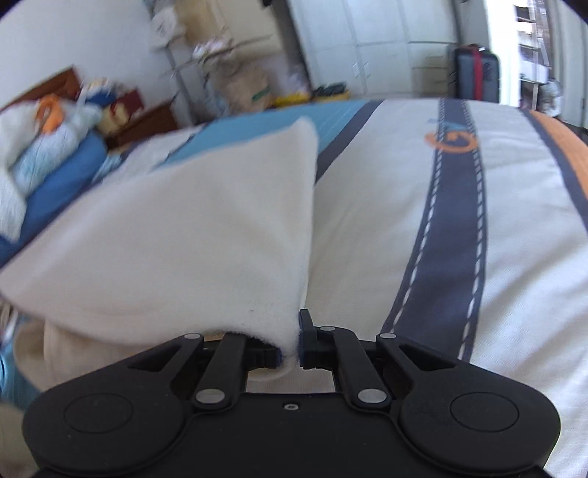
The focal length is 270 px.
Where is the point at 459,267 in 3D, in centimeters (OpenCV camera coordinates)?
(13.1, 0.8, 18.5)

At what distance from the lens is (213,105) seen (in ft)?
5.35

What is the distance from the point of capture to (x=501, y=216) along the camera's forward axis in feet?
0.67

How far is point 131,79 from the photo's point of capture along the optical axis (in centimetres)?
133.0

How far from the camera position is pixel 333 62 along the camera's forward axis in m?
1.47

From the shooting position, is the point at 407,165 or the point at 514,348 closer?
the point at 514,348

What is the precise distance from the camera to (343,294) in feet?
0.66

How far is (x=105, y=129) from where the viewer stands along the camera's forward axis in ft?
3.67

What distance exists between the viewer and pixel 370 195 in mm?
275

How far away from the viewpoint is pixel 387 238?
8.95 inches

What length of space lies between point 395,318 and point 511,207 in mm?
180

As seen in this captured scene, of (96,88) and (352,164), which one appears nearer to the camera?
(352,164)

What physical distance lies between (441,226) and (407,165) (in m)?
0.11

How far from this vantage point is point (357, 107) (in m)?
0.50

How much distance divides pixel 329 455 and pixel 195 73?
2429 mm

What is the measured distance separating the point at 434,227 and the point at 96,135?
1.11 metres

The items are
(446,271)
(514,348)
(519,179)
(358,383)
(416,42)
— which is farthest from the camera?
(416,42)

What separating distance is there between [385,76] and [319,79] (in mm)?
448

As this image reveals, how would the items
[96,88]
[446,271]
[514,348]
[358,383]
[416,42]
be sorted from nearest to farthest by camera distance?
[358,383] → [514,348] → [446,271] → [96,88] → [416,42]

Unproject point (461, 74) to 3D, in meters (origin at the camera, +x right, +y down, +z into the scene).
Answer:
(0.674, -0.723, 0.747)

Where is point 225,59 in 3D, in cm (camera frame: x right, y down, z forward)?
(-48.9, -147.4, 161.1)

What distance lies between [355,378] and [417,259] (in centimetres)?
16.6

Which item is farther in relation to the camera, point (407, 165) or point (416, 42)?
point (416, 42)
